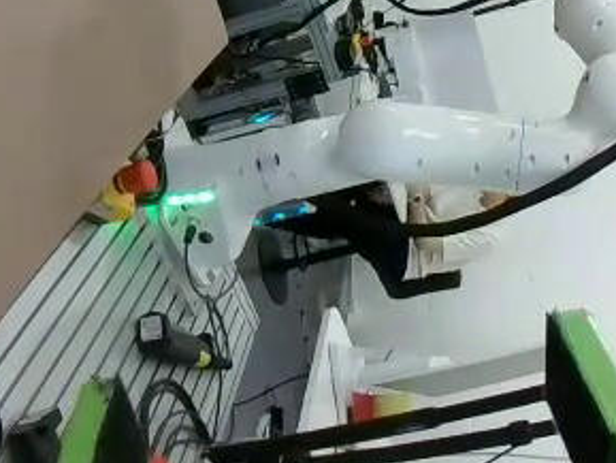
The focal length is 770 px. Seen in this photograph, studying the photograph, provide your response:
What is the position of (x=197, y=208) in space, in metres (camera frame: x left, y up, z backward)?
(0.160, 0.033, -1.106)

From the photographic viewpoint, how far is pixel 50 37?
69.0 cm

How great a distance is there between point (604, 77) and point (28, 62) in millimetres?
682

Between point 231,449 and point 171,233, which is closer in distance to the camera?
point 231,449

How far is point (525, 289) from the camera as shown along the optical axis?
3.849 meters

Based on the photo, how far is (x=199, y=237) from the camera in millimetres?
1145

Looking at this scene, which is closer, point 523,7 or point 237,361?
point 237,361

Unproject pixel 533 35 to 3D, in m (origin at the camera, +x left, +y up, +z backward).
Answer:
(-1.286, 1.097, -4.143)

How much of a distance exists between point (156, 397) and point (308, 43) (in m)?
2.135

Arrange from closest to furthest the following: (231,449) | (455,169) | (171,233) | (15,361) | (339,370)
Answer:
(15,361) → (231,449) → (455,169) → (171,233) → (339,370)

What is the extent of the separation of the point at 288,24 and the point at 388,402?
5.855ft

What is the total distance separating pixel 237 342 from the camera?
1308 millimetres

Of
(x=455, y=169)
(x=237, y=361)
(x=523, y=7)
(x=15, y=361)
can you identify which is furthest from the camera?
(x=523, y=7)

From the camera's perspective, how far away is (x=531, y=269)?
12.982 ft

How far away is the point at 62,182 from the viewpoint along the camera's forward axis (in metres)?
0.676

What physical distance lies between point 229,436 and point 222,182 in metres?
0.403

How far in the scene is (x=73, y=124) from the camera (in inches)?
28.01

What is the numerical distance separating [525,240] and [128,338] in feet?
11.667

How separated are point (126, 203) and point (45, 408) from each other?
274 millimetres

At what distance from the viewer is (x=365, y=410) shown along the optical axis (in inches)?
53.04

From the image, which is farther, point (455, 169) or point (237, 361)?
point (237, 361)

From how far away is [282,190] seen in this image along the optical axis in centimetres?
111.3

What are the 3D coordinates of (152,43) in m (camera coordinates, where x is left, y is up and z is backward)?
(0.192, 0.228, -0.914)
